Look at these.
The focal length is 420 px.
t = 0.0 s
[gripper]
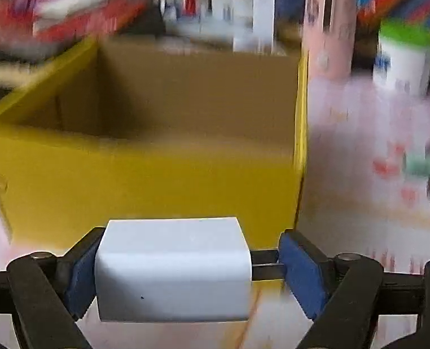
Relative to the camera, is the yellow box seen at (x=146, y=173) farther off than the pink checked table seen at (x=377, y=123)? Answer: nope
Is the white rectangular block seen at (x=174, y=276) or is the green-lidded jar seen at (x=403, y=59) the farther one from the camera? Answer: the green-lidded jar
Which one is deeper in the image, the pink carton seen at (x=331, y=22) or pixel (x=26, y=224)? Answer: the pink carton seen at (x=331, y=22)
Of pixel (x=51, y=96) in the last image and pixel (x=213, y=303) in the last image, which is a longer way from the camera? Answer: pixel (x=51, y=96) in the last image
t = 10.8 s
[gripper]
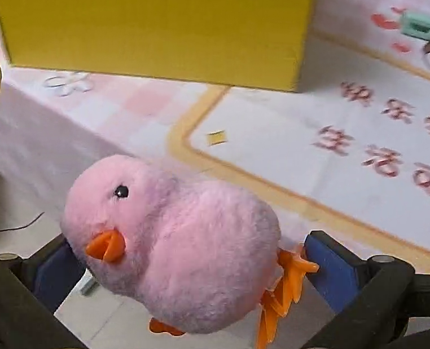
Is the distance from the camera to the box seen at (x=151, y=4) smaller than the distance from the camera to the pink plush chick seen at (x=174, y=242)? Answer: nope
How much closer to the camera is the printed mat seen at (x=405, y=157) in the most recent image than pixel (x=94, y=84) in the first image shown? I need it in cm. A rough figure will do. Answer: 17 cm
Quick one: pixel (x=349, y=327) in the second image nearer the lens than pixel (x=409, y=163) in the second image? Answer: yep
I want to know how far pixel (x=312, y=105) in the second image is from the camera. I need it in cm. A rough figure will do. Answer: 31 cm
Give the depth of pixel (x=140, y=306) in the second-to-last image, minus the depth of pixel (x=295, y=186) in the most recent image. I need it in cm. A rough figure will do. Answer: -15 cm
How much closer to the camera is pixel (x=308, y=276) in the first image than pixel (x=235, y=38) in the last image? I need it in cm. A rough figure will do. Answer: 18 cm
